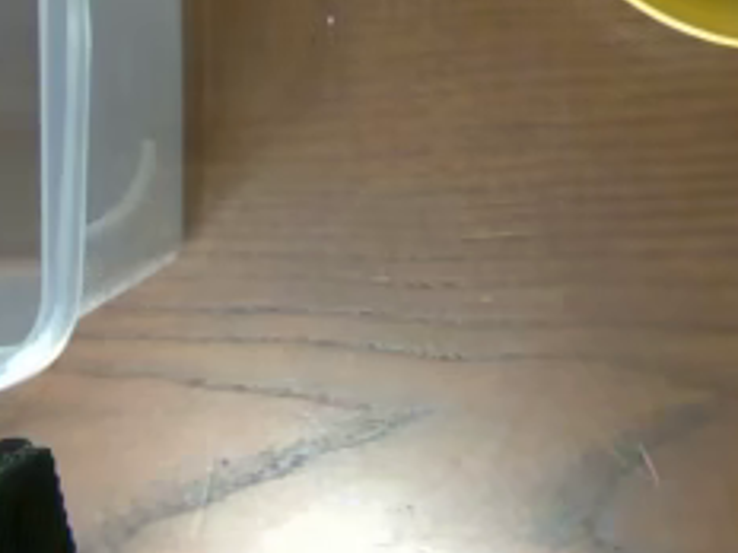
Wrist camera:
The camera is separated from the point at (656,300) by 0.275 m.
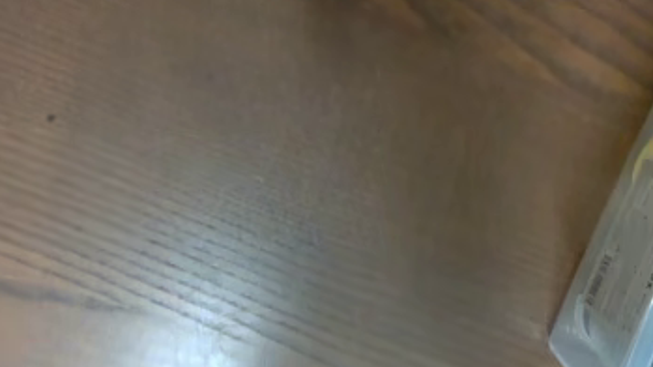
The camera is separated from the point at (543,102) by 0.305 m.
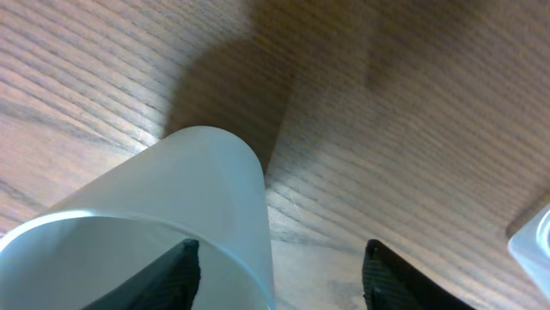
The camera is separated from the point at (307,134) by 0.139 m.
